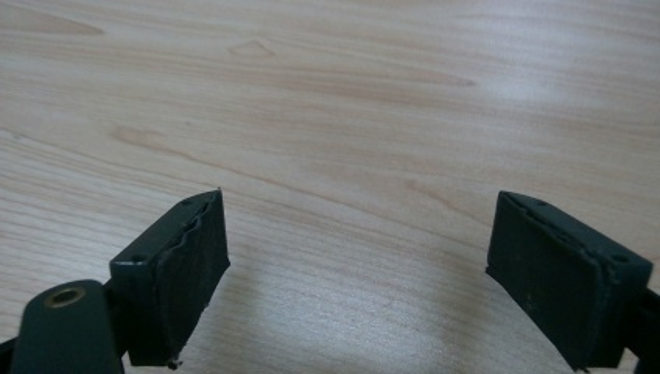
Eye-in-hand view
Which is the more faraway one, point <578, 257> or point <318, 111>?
point <318, 111>
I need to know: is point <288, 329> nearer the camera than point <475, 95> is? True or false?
true
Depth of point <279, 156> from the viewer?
12.9cm
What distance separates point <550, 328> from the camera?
7.2cm
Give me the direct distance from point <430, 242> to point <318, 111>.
6.8cm
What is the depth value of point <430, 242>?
11.4cm
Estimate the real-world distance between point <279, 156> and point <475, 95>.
8.9cm
